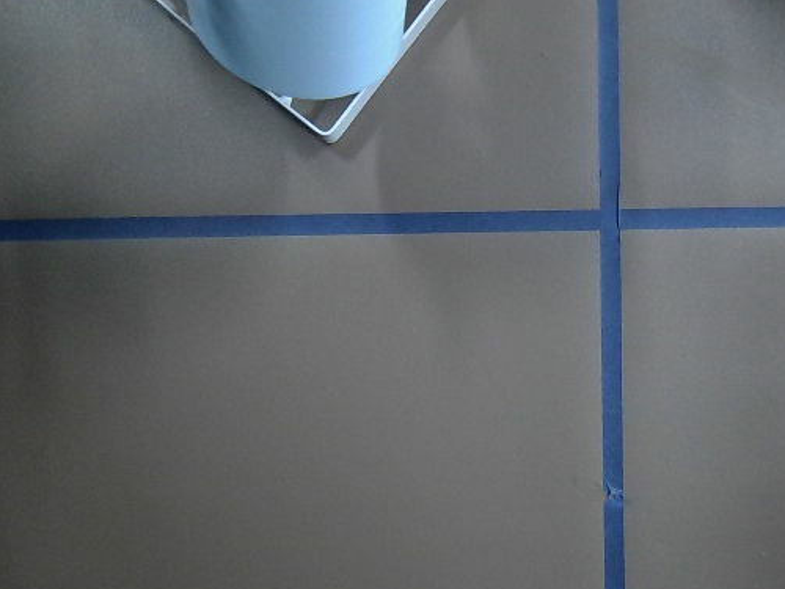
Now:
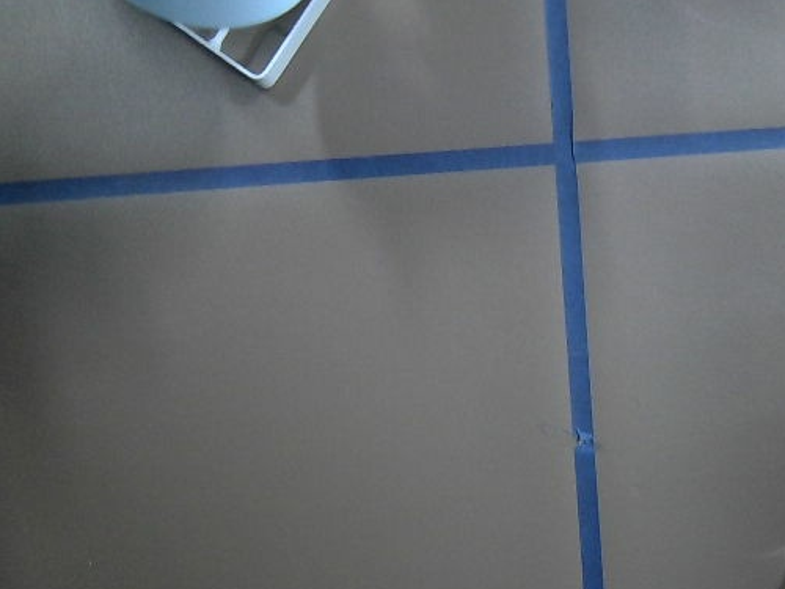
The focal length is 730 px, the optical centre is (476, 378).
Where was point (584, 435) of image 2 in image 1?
[614, 490]
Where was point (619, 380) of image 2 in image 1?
[650, 438]
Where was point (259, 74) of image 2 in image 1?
[326, 131]
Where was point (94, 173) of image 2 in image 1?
[160, 214]
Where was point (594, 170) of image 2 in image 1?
[636, 237]
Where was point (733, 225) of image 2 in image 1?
[766, 296]
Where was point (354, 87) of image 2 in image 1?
[413, 146]
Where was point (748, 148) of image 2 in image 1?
[783, 225]
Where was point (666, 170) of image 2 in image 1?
[705, 241]
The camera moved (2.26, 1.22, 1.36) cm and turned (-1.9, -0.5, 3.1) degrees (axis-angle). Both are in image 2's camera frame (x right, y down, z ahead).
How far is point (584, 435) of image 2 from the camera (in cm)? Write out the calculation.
Match in image 1: (614, 490)
Lens distortion: small
Without the rotation = (614, 490) rotated by (1.9, 0.5, -3.1) degrees = (625, 458)
Shift in x = 625 - 584 = 41 px
Pixels from centre = 625 - 476 = 149 px
Depth = (focal length * move right - pixels from centre * move ahead) / shift = (730 * 2.26 - 149 * 1.36) / 41 = (1649.8 - 202.64) / 41 = 1447.16 / 41 = 35.3 cm
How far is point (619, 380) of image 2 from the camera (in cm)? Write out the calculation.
Match in image 1: (650, 438)
Lens distortion: small
Without the rotation = (650, 438) rotated by (1.9, 0.5, -3.1) degrees = (659, 404)
Shift in x = 659 - 619 = 40 px
Pixels from centre = 659 - 476 = 183 px
Depth = (focal length * move right - pixels from centre * move ahead) / shift = (730 * 2.26 - 183 * 1.36) / 40 = (1649.8 - 248.88) / 40 = 1400.92 / 40 = 35.0 cm
